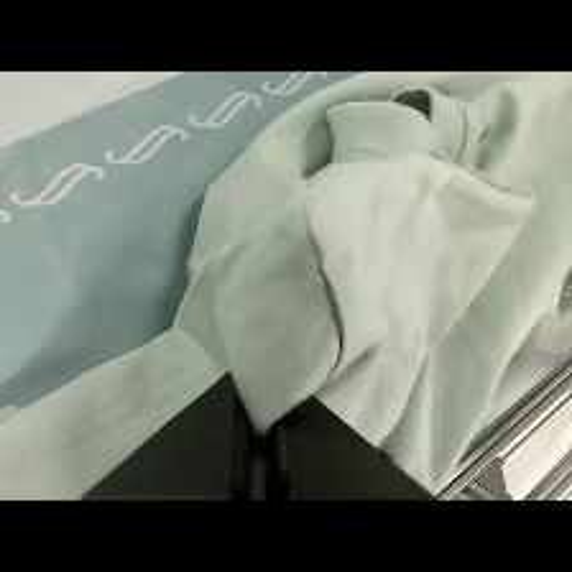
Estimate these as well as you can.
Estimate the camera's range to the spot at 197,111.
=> 0.239 metres
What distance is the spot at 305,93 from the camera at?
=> 0.266 metres
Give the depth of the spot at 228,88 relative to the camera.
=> 0.243 metres
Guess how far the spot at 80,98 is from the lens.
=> 0.211 metres
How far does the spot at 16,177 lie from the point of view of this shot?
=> 0.208 metres
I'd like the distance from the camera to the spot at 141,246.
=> 0.244 metres
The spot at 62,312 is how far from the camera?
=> 0.233 metres
